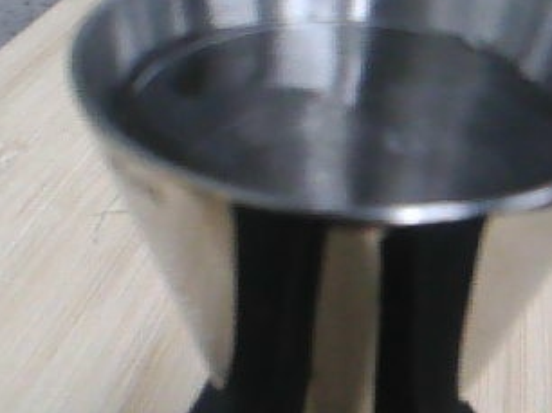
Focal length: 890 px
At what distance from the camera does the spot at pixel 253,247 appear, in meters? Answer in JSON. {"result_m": 0.061}
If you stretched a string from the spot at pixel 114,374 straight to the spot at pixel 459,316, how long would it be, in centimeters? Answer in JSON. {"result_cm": 14.2}
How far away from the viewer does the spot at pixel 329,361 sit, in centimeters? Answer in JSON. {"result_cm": 6.9}
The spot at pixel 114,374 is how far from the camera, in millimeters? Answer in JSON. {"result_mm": 198}
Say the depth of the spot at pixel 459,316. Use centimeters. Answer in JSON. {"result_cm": 6.7}
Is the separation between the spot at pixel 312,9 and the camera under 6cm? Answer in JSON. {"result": false}
